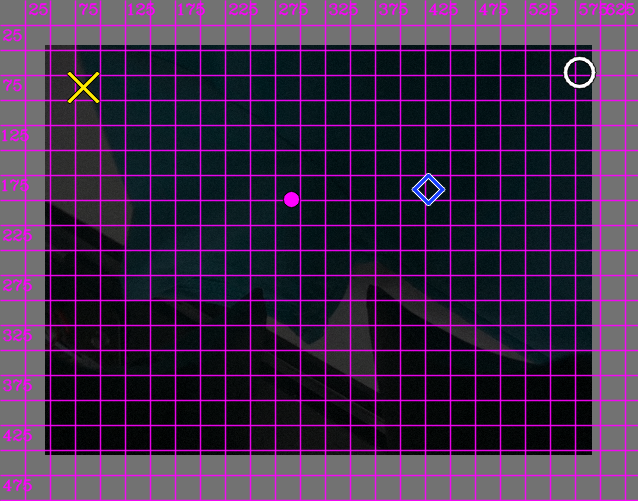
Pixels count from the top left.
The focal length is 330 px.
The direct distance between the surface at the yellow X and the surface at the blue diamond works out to 19.1 centimeters.
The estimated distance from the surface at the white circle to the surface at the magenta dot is 11.1 centimeters.
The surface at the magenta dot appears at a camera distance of 15.3 centimeters.
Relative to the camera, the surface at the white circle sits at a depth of 10.0 centimeters.
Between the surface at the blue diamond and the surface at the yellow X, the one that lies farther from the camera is the surface at the yellow X.
